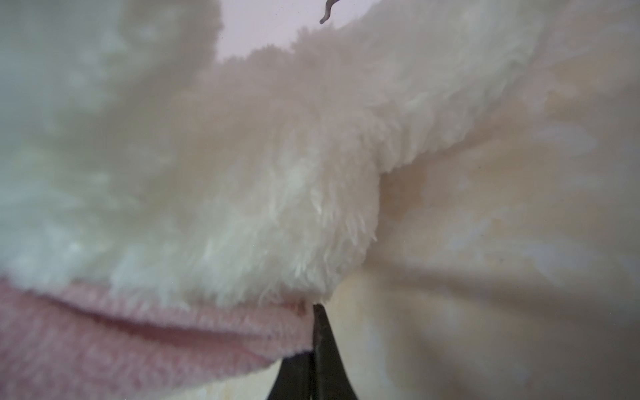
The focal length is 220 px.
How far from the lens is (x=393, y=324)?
0.118 meters

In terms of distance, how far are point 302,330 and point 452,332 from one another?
73mm

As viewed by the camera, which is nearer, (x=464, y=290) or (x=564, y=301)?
(x=564, y=301)

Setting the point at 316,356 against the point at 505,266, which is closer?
the point at 316,356

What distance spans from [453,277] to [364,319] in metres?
0.053

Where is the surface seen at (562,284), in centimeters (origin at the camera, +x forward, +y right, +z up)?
(8.5, 9.6, -3.4)

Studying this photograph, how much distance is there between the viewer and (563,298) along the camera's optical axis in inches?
3.29

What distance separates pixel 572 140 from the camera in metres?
0.103

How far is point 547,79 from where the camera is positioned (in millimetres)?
120

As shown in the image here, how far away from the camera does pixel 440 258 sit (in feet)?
0.385

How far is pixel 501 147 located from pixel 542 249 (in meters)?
0.052

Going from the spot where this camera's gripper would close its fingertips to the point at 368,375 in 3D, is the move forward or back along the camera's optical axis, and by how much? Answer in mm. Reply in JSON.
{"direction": "forward", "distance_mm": 20}

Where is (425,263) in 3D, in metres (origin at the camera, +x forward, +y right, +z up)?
(0.121, 0.062, -0.038)

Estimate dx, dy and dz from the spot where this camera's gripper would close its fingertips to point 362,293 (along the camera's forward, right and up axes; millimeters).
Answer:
(44, 33, -9)

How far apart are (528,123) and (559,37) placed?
51mm

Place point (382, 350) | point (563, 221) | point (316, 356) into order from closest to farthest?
point (316, 356), point (563, 221), point (382, 350)

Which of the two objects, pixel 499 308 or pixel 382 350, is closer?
pixel 499 308

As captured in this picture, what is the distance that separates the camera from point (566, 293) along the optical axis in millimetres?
84

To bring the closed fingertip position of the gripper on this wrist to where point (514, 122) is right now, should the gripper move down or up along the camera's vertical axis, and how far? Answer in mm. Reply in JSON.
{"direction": "up", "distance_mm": 85}

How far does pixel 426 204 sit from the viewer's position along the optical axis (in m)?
0.135

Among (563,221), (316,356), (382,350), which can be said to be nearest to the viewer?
(316,356)

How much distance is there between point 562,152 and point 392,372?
0.412ft

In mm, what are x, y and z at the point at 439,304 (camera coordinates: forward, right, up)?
(109, 63, -52)

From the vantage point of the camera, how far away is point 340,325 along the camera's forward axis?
13.8 cm

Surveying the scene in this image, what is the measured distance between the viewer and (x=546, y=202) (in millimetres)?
99

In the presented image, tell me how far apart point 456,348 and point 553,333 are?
1.30 inches

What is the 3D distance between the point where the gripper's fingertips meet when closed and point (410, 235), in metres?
0.077
